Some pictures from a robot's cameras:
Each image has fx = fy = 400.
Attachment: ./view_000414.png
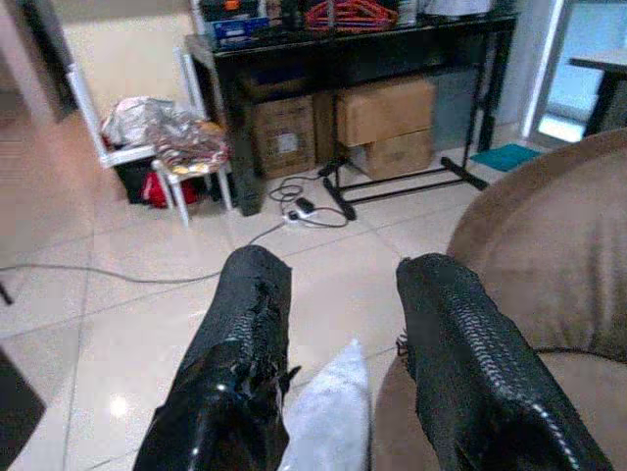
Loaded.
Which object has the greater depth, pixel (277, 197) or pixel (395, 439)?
pixel (277, 197)

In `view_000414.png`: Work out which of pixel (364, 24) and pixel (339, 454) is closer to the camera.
pixel (339, 454)

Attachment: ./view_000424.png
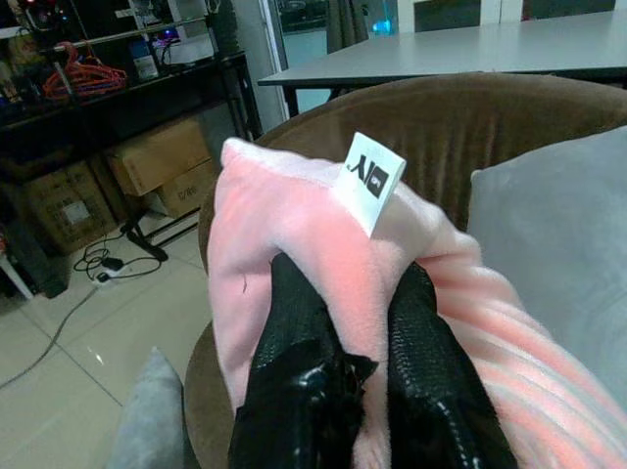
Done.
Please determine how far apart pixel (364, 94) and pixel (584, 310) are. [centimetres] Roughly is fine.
around 59 cm

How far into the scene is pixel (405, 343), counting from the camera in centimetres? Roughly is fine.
around 6 cm

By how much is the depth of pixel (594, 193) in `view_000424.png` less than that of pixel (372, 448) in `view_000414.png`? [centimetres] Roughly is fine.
14 cm

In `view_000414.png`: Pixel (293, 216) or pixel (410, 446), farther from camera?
pixel (293, 216)

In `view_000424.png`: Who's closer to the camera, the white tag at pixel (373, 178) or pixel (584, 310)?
the white tag at pixel (373, 178)

